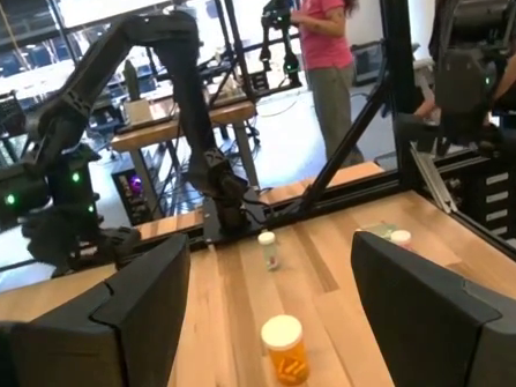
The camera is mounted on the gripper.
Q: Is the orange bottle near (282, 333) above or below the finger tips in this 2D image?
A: Below.
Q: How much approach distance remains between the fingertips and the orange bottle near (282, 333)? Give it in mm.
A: 233mm.
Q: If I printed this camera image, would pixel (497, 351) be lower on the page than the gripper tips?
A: Yes.
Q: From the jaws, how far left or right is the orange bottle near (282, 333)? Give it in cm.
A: 4.0cm to the right.
